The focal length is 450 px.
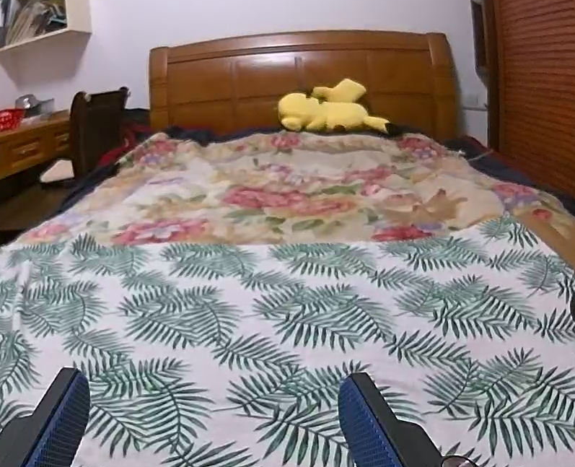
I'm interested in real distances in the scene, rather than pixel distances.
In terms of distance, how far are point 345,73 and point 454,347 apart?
1.68 metres

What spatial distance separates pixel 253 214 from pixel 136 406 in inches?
26.56

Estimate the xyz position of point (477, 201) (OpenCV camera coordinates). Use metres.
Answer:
(0.426, -0.074, 0.926)

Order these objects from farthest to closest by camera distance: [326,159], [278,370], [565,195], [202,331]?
[326,159] → [565,195] → [202,331] → [278,370]

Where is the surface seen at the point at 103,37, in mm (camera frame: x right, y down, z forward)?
(-918, -1048, 2016)

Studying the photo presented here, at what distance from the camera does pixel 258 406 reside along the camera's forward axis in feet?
1.36

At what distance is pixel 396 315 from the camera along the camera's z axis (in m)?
0.58

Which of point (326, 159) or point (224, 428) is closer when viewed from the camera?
point (224, 428)

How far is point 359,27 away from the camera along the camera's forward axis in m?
1.96

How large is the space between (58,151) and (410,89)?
1.69 metres

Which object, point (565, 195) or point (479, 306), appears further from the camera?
point (565, 195)

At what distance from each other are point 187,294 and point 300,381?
0.902 ft

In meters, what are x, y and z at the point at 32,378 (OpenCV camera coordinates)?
(-0.291, 0.168, 0.433)

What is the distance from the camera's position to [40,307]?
2.016 feet

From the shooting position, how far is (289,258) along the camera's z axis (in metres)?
0.79

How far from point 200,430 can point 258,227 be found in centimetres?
61.8

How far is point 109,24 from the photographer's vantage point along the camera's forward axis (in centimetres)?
199.3

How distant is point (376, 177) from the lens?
132.8 centimetres

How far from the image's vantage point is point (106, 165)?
1.54m

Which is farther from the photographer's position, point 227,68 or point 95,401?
point 227,68

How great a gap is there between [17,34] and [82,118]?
1022 millimetres

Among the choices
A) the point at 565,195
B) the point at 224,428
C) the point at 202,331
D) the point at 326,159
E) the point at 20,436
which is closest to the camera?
the point at 20,436

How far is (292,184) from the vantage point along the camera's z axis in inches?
52.24
